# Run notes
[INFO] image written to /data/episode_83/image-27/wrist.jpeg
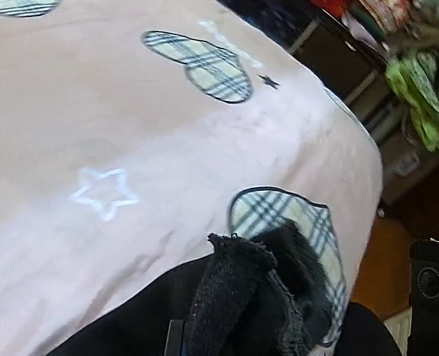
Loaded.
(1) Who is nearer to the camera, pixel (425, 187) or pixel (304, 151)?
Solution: pixel (304, 151)
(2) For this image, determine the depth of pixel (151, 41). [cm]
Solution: about 61.4 centimetres
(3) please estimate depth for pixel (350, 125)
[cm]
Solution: about 77.1 centimetres
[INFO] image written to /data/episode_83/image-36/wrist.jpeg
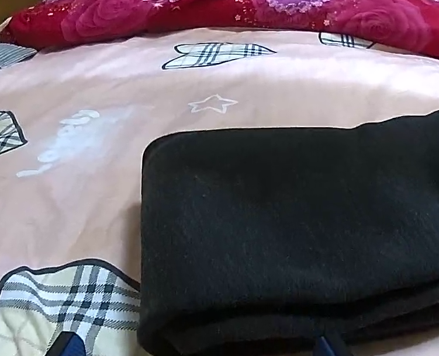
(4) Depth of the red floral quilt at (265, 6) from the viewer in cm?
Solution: about 80.1 centimetres
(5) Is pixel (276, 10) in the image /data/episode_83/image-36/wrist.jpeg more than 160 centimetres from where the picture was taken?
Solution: no
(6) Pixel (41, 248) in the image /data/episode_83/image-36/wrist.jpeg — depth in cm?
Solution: about 24.4 centimetres
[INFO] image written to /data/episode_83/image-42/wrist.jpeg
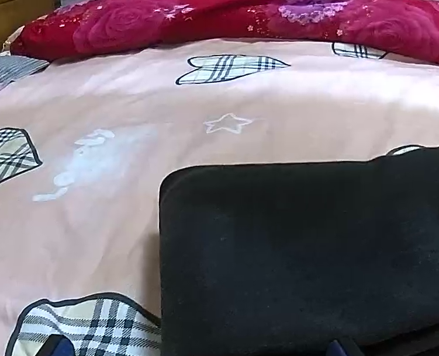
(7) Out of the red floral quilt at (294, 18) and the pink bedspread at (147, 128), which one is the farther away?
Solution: the red floral quilt
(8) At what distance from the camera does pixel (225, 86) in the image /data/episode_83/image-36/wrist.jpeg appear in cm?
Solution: about 50.7 centimetres
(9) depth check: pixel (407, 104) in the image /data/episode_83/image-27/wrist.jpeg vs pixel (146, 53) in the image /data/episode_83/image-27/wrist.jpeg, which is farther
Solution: pixel (407, 104) in the image /data/episode_83/image-27/wrist.jpeg
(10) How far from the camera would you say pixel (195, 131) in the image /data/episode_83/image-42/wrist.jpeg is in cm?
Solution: about 44.2 centimetres
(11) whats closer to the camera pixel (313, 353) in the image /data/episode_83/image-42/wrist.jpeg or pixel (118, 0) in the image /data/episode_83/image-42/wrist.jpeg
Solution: pixel (313, 353) in the image /data/episode_83/image-42/wrist.jpeg
